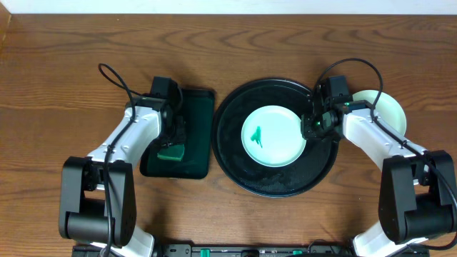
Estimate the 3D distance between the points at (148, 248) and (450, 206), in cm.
53.6
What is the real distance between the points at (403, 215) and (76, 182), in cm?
45.8
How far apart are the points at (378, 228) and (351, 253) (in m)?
0.156
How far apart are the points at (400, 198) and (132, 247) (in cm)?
44.6
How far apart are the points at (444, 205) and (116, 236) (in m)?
0.462
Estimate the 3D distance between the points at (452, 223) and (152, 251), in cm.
54.2
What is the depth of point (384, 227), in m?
0.504
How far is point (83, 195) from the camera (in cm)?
49.7
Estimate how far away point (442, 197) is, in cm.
45.9
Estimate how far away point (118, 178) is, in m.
0.445
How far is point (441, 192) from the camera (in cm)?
45.9
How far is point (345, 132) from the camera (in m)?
0.648
